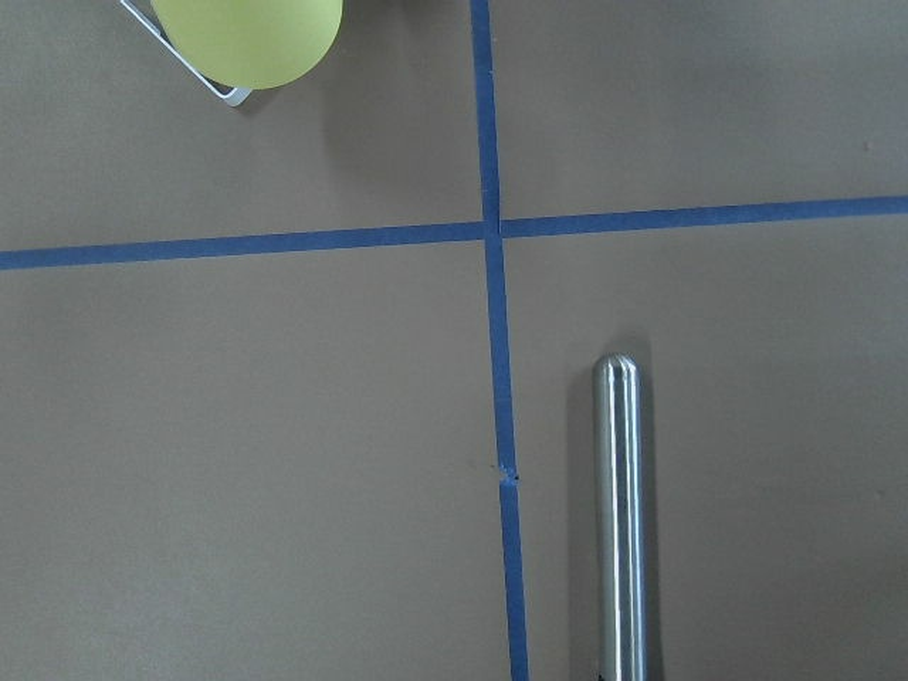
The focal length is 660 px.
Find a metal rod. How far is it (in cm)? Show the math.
Location: (616, 376)
Edges: (599, 518), (640, 517)
Apparent span = sqrt((640 - 599)^2 + (518 - 517)^2) = 41 px
Actual span: about 2.1 cm
Depth = focal length * actual span / apparent span = 660 * 2.1 / 41 = 33.8 cm
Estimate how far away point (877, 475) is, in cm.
36.5
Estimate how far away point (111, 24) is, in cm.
35.3
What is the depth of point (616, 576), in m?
0.352
